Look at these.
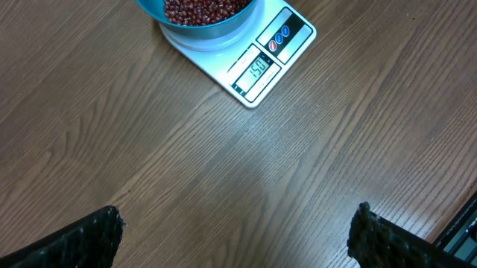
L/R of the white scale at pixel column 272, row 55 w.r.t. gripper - right
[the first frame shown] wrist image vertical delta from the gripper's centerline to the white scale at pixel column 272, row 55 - up by 0.9 inches
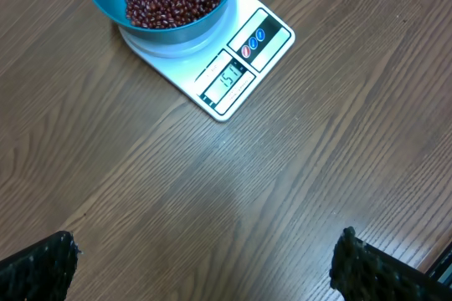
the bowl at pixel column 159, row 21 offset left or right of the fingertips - left by 2.3 inches
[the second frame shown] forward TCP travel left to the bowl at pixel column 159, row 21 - 11.0 inches
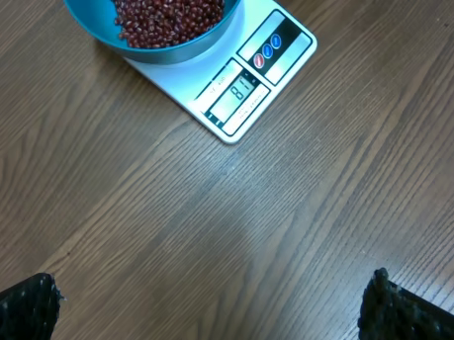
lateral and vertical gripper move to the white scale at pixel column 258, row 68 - right by 1.8 inches, then up by 1.1 inches
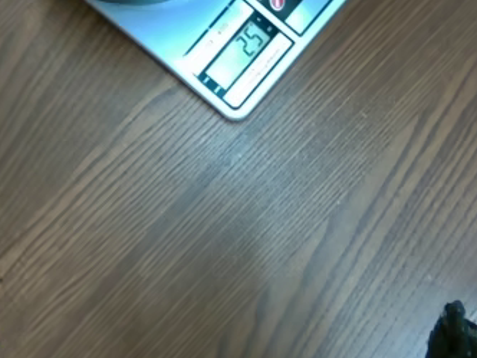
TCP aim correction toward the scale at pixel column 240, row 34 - right by 0.8 inches, then up by 0.5 inches
